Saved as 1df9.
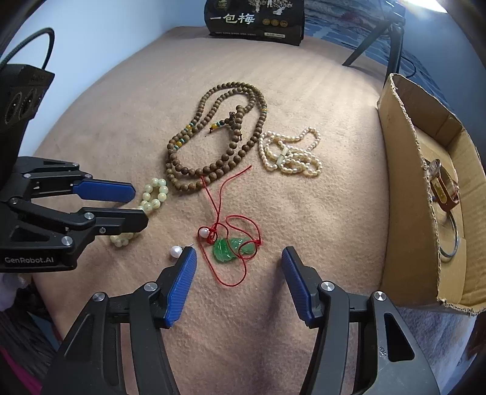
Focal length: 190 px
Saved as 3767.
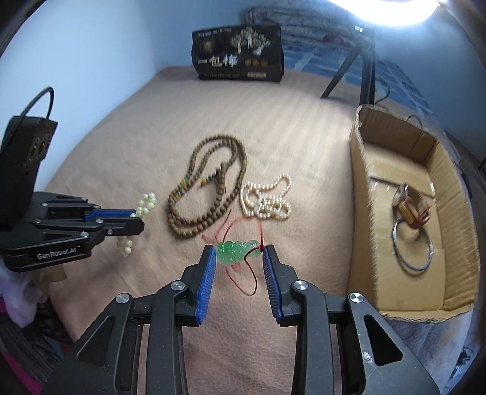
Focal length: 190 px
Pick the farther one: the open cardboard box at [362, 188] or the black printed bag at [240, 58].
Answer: Farther: the black printed bag
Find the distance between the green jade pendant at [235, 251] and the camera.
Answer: 4.8 inches.
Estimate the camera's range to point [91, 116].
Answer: Roughly 15.4 inches from the viewpoint.
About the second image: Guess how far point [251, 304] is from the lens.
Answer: 5.9 inches.
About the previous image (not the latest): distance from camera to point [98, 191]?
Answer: Its depth is about 5.0 inches.
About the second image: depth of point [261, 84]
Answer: Point [261, 84] sits about 15.0 inches away.
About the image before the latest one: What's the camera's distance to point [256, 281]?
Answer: It's about 4.6 inches away.
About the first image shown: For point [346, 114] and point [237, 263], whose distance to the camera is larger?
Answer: point [346, 114]
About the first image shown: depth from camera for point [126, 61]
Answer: 13.8 inches, roughly.
